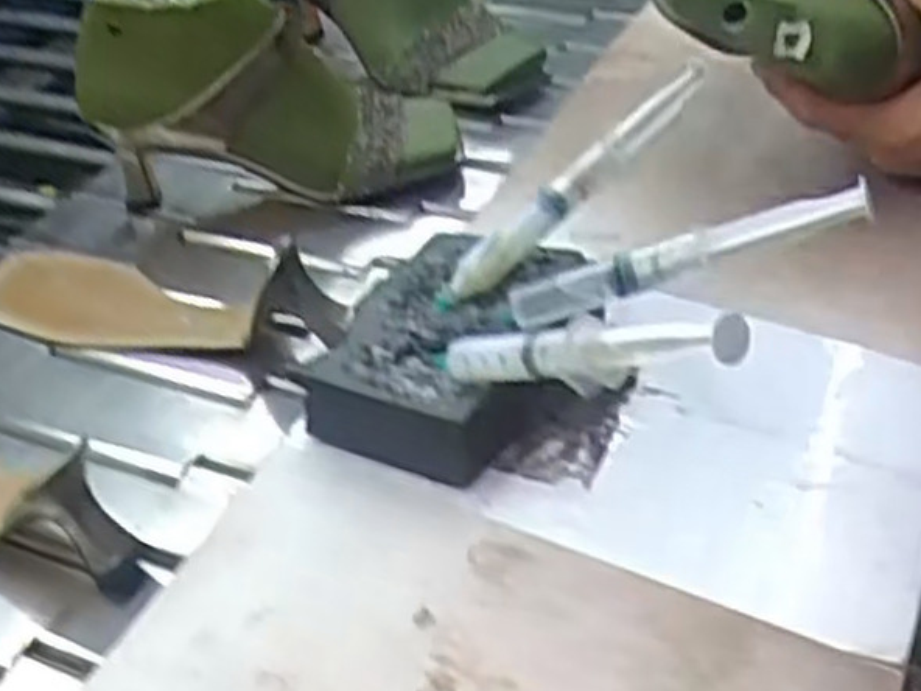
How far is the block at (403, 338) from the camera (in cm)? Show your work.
Endpoints: (467, 234), (397, 467)
True size: about 10.2 cm
Apparent size = sqrt((467 - 397)^2 + (467 - 234)^2) = 243 px
Focal length: about 1230 px
Depth = focal length * true size / apparent size = 1230 * 10.2 / 243 = 51.6 cm
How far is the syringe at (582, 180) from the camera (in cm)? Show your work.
Endpoints: (441, 305), (702, 67)
True size: about 15.2 cm
Apparent size = sqrt((702 - 441)^2 + (305 - 67)^2) = 353 px
Depth = focal length * true size / apparent size = 1230 * 15.2 / 353 = 53.0 cm
